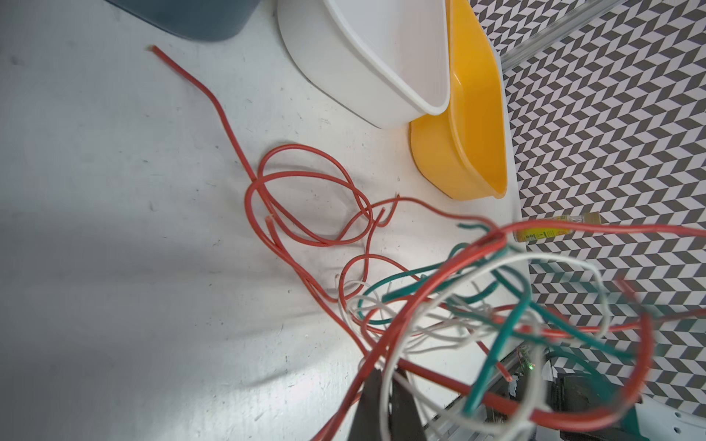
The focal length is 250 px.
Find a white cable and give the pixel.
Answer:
(535, 258)

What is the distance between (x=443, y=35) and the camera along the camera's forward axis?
26.8 centimetres

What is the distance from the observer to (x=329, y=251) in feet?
0.683

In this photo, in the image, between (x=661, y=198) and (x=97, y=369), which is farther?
(x=661, y=198)

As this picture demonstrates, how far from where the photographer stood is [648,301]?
0.516 meters

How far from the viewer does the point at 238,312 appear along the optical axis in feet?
0.491

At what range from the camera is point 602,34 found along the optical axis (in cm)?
59.2

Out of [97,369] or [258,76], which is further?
[258,76]

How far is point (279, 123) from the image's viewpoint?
0.624 ft

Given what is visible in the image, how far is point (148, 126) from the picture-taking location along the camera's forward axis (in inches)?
5.12

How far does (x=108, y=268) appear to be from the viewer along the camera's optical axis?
11.2cm

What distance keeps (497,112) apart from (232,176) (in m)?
0.403

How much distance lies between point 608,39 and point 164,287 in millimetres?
925

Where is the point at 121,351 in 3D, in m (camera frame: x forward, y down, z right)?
(0.111, 0.049, -0.115)

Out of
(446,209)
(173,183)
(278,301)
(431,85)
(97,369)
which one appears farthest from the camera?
(446,209)

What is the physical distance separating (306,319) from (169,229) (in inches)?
3.94

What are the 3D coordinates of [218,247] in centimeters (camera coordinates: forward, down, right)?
(14.6, 0.7, -9.3)

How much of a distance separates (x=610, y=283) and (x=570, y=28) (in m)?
0.595
